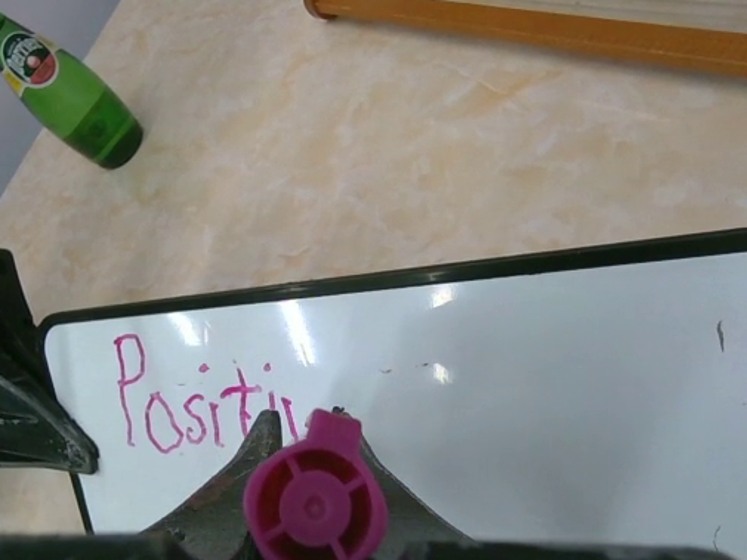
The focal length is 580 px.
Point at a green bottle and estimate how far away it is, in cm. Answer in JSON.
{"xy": [52, 82], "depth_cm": 49.0}
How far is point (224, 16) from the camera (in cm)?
59.4
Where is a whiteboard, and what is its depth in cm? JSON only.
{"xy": [604, 402], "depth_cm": 16.1}
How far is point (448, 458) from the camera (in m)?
0.187
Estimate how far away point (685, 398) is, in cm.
15.2
